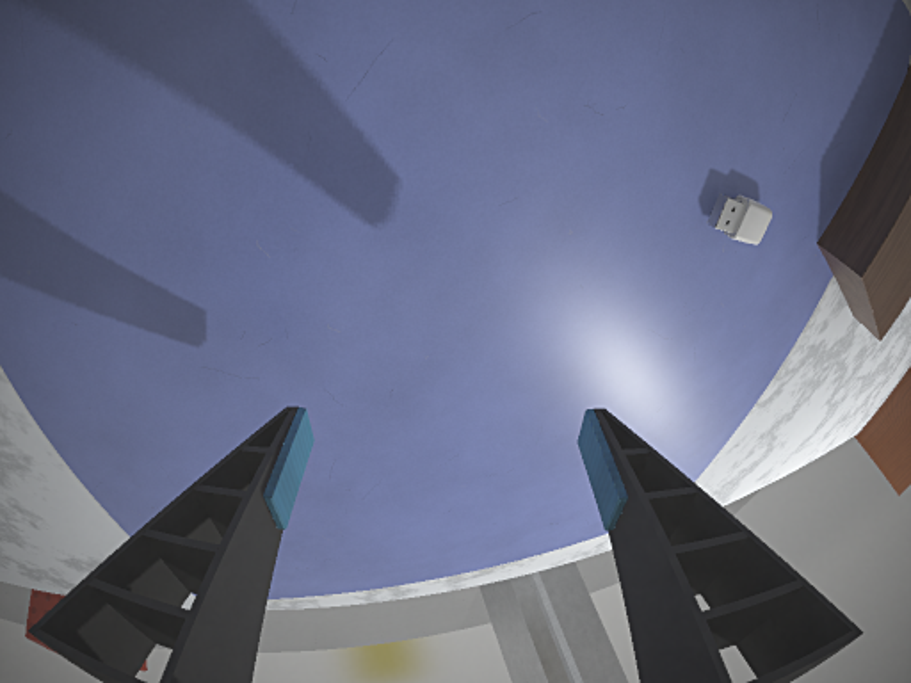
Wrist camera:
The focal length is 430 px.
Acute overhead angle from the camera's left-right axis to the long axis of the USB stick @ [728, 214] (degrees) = 12
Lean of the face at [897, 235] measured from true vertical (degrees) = 89
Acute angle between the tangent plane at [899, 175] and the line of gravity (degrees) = 0
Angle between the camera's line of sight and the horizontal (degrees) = 47
